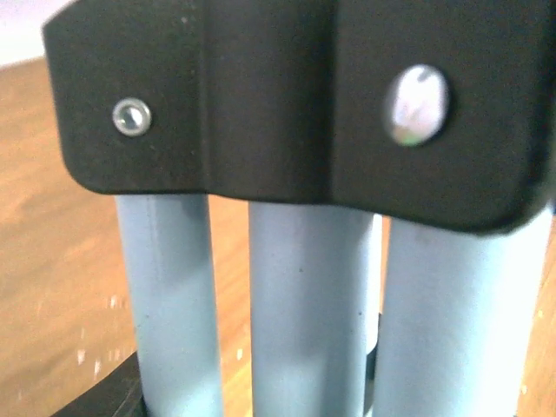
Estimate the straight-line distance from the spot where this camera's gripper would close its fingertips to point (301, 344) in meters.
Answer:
0.039

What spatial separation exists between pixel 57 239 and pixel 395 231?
0.331 meters

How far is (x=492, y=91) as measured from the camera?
1.50 inches

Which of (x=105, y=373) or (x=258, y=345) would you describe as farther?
(x=105, y=373)

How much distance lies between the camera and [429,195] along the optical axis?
0.142ft

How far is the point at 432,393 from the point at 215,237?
29.0cm

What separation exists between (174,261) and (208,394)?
0.100 feet

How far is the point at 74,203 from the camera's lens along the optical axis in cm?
32.6

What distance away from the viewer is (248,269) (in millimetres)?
316

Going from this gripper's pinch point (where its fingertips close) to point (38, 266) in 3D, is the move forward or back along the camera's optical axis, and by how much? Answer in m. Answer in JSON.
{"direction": "forward", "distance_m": 0.191}

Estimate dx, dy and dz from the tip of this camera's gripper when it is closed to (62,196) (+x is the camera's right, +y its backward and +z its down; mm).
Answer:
(-209, -234, -49)

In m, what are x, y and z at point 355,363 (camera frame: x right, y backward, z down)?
(0.014, -0.061, 0.027)

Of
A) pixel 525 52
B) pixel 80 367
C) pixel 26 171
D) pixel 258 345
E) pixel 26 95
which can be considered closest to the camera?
pixel 525 52

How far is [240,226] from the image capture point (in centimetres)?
34.0

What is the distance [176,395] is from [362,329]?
0.038 m

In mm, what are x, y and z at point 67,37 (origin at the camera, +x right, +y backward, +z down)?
(-32, -52, -27)

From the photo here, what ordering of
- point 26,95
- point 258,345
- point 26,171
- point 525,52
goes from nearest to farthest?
1. point 525,52
2. point 258,345
3. point 26,171
4. point 26,95

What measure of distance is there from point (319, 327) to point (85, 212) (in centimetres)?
32.6

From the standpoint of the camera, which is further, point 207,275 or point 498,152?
point 207,275

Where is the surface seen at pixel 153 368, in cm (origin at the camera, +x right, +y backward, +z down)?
(-2.4, -6.5, 3.0)

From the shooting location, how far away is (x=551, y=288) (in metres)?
0.354

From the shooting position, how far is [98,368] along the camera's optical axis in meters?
0.249

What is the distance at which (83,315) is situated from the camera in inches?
10.59

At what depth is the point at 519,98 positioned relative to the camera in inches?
1.48

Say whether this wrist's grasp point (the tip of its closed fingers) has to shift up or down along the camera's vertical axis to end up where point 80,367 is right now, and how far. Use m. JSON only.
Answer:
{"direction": "down", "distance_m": 0.080}

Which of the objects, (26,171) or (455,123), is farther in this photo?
(26,171)
